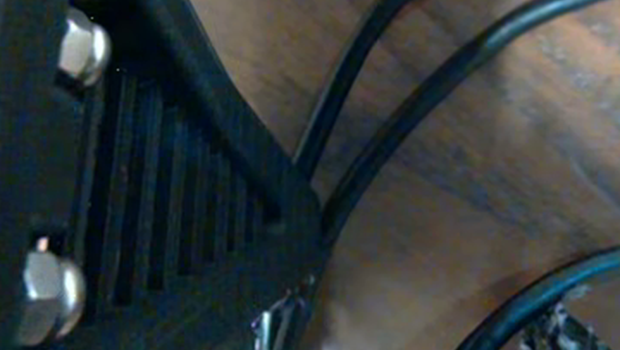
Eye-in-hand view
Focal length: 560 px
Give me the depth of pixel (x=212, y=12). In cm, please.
11.4 centimetres
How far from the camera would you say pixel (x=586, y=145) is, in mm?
90 millimetres
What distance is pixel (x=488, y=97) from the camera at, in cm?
9.5 centimetres
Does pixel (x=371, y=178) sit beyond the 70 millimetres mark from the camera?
Yes
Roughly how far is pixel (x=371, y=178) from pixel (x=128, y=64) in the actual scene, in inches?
2.1 inches
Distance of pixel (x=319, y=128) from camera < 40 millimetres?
No
